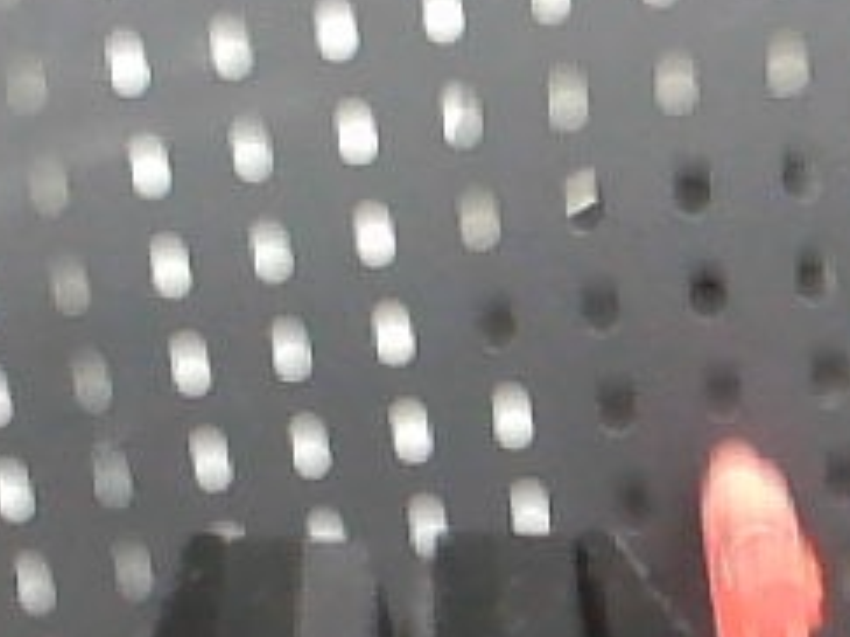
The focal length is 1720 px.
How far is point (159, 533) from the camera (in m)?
0.272
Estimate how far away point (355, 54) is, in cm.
25.5
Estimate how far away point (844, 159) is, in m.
0.252
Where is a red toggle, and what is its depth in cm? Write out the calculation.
Position in the image: (767, 589)
Edges: (713, 621), (821, 606)
Size in the image = √((821 - 713)² + (621 - 606)²) = 109 px
Actual size ≈ 1.5 cm
Distance from the camera = focal length × actual size / size in the image = 1720 × 1.5 / 109 = 23.7 cm
